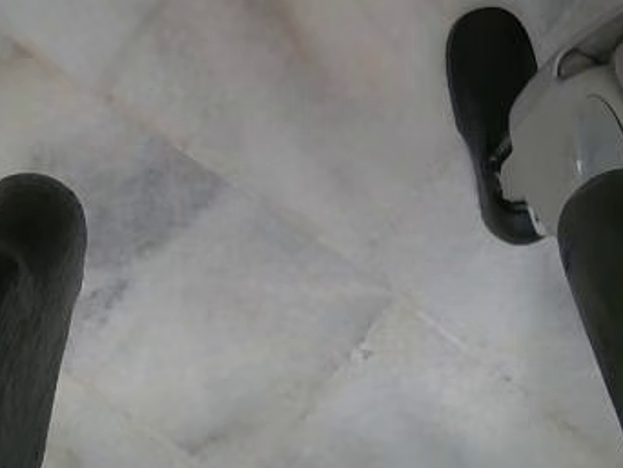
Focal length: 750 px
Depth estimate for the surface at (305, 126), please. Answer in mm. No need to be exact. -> That's 601 millimetres.
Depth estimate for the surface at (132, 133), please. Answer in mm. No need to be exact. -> 613 millimetres, roughly.
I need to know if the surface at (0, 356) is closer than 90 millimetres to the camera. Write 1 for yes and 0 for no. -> 1
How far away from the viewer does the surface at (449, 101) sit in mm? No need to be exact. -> Close to 588 millimetres.
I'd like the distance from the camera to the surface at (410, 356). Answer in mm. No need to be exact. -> Close to 641 millimetres.
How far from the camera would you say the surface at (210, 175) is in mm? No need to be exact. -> 617 millimetres from the camera.
